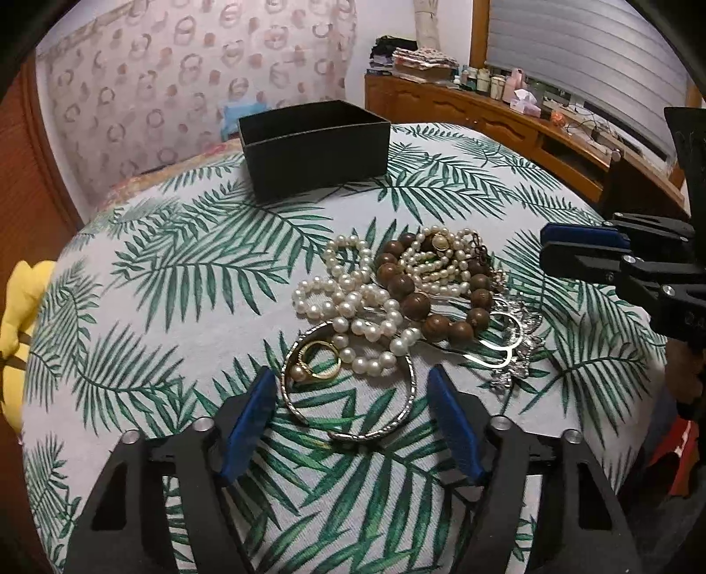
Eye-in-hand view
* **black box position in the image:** (316, 147)
